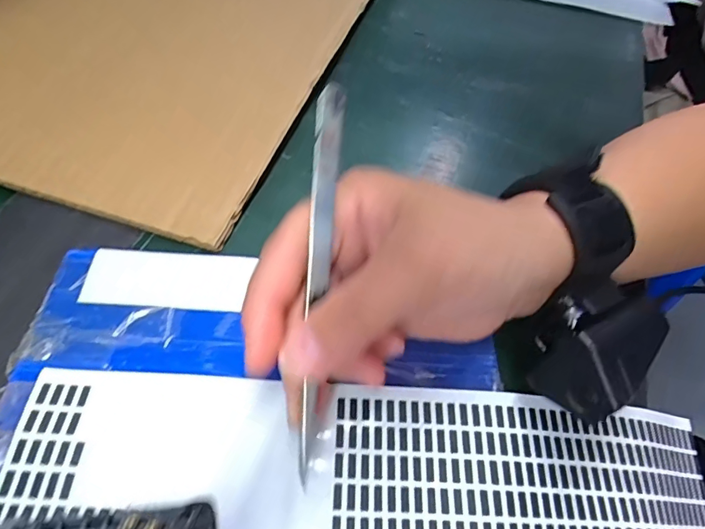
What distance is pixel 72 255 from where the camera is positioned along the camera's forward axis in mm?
226

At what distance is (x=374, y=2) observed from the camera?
1.309 feet

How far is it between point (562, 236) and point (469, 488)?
4.07 inches

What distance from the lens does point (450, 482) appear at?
7.19 inches

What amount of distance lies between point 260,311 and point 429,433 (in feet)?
0.296

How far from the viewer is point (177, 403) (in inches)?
7.47

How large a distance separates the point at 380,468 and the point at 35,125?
0.275 meters

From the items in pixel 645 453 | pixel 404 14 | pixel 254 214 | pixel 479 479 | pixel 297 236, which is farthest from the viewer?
pixel 404 14

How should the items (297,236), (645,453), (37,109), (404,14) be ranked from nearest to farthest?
(297,236)
(645,453)
(37,109)
(404,14)

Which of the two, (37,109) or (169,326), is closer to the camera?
(169,326)

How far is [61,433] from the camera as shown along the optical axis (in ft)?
0.586

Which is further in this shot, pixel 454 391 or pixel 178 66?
pixel 178 66

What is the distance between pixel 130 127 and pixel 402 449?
238 millimetres

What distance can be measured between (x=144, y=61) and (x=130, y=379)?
0.238 m

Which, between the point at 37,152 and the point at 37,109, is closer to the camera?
the point at 37,152

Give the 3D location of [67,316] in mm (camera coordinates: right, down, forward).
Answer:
(-127, 23, 208)

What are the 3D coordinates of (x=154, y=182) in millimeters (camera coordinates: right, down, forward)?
(-109, -45, 257)

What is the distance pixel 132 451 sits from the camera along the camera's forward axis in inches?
7.05

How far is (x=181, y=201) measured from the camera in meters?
0.252

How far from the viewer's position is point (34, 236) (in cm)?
24.1

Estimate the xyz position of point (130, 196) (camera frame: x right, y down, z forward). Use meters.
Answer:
(-0.118, -0.036, 0.249)

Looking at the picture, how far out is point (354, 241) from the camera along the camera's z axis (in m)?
0.161

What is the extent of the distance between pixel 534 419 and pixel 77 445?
0.183 meters
